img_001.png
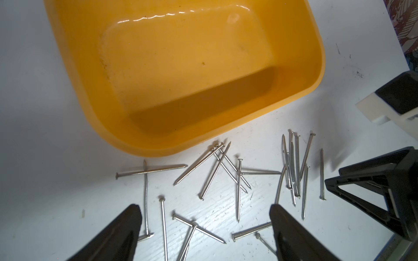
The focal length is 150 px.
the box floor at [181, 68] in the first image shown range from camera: 18.3 cm
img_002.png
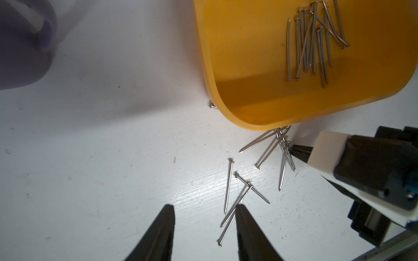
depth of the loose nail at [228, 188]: 20.5 cm
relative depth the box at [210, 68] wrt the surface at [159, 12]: -4.6 cm
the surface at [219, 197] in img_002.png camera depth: 20.6 cm
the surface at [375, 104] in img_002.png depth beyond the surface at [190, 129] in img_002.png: 5.9 cm
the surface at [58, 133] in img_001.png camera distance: 14.4 cm
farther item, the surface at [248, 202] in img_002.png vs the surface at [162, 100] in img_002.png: the surface at [248, 202] in img_002.png
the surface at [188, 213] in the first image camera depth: 17.1 cm
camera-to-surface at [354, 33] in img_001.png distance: 30.1 cm
